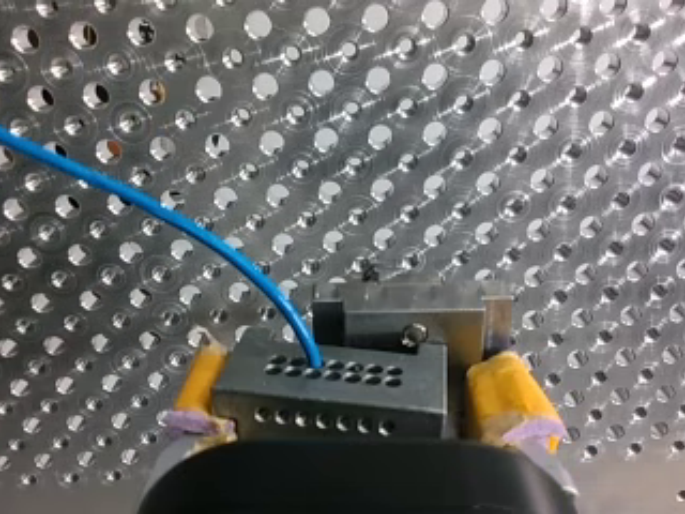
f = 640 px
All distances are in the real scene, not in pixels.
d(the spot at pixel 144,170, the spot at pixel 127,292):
53 millimeters
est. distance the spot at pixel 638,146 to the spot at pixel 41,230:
231 millimeters
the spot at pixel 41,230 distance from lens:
255 millimeters
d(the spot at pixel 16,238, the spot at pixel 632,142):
239 millimeters
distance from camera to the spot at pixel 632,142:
241 millimeters
